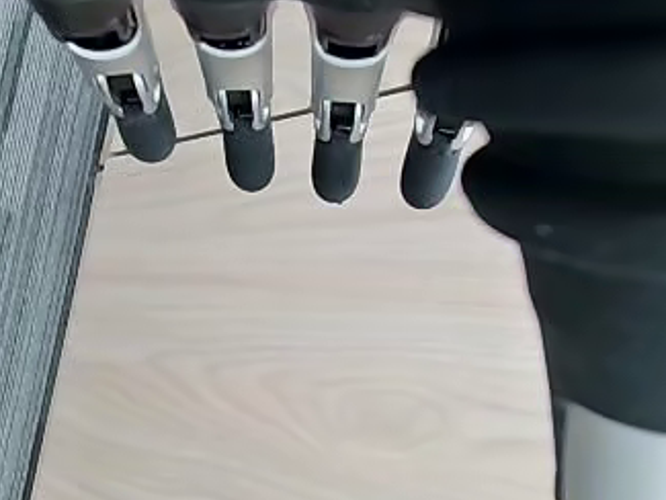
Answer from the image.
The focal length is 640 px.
- Judging by depth only, is the surface at (50,273) nearer to the viewer than the surface at (117,392)? Format: JSON
- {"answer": false}
- Need depth of the surface at (578,394) from the camera. [mm] Format: JSON
- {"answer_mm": 71}
- From the camera, how far is the surface at (494,181), in mm? Format: JSON
- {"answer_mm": 71}
- How far does the camera sit from the surface at (138,255), in mm? Format: JSON
- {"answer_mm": 644}
- Depth estimate for the surface at (44,347), please. [mm] Format: JSON
- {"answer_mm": 695}
- Quick one: depth of the surface at (111,341), in mm? Format: JSON
- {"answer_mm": 632}
- how far between the surface at (117,392) and the surface at (138,255)
[mm] Format: JSON
- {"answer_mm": 141}
- How far off is the surface at (50,273) from the surface at (494,181), in mm? Format: JSON
- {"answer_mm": 721}
